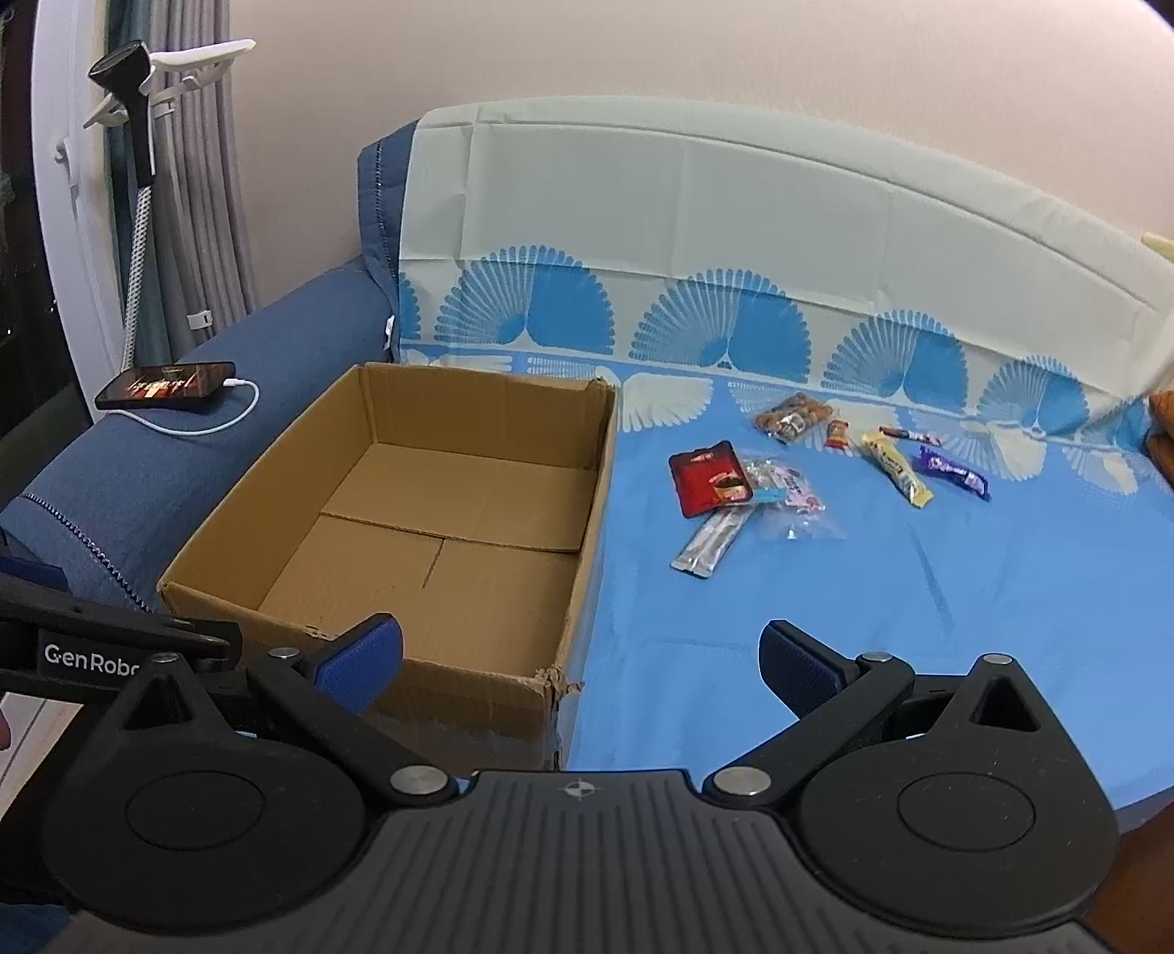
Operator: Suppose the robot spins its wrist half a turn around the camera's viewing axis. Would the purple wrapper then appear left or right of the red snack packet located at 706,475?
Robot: Left
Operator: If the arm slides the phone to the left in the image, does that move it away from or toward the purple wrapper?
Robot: Away from
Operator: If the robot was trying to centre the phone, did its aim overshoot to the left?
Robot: No
